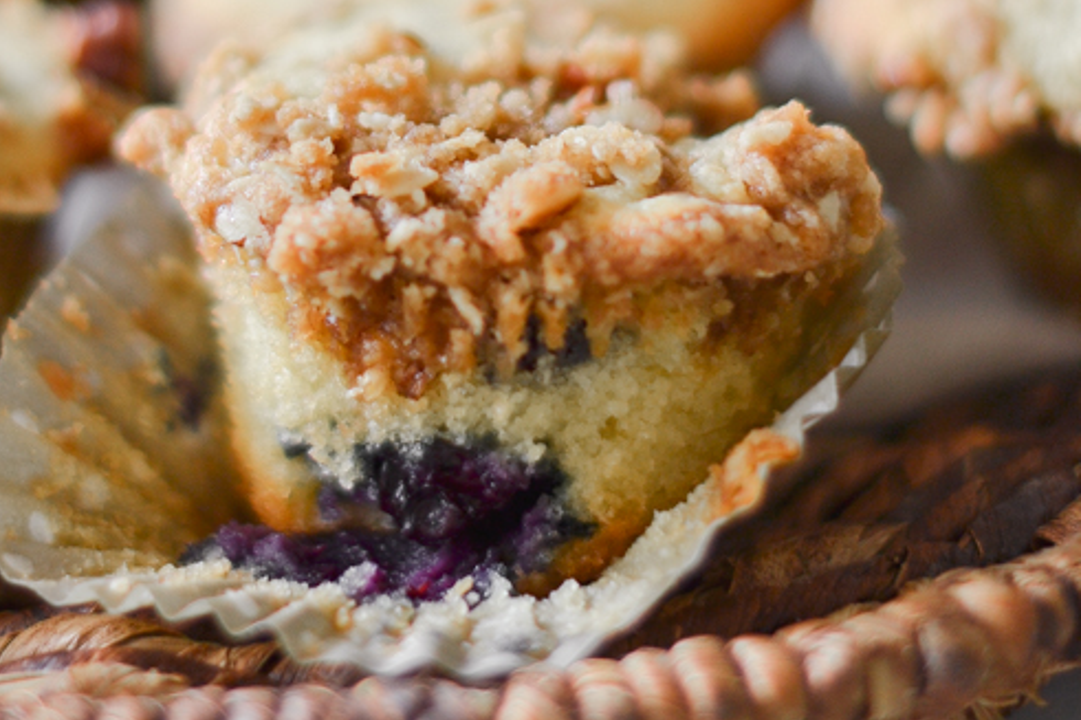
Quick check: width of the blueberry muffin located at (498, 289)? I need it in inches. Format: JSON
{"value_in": 2.5}
